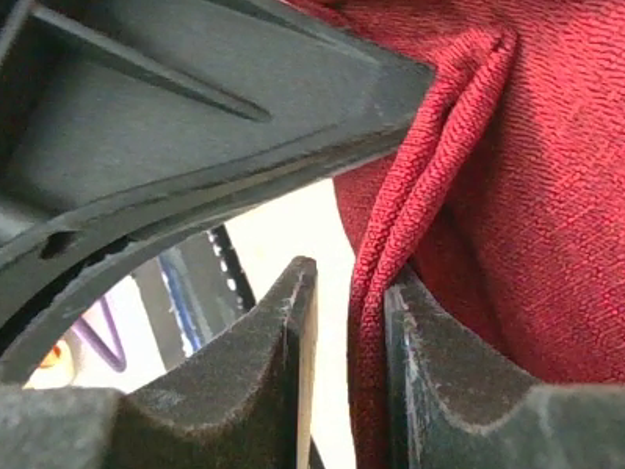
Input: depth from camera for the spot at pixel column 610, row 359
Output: Estimated at 4.9 inches.
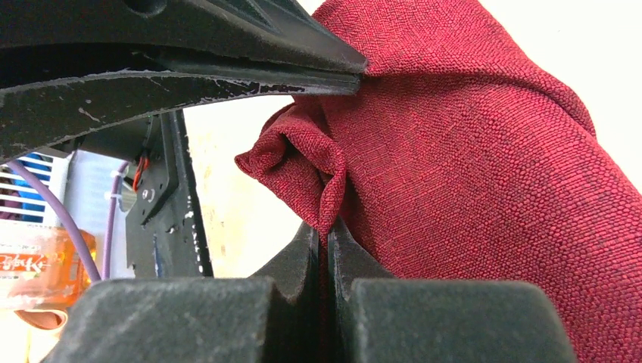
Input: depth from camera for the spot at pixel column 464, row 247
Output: Estimated at 4.3 inches.
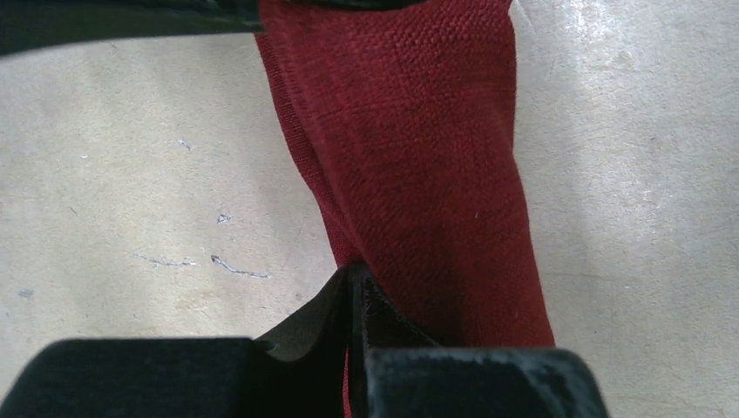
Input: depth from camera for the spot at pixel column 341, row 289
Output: Estimated at 4.7 inches.
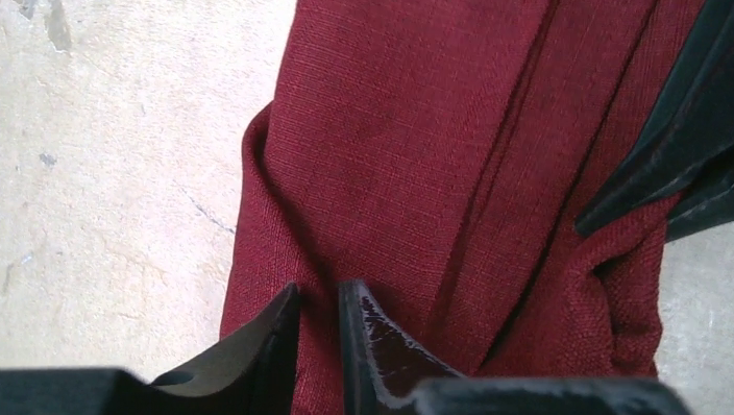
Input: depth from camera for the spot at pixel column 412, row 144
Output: Estimated at 5.8 inches.
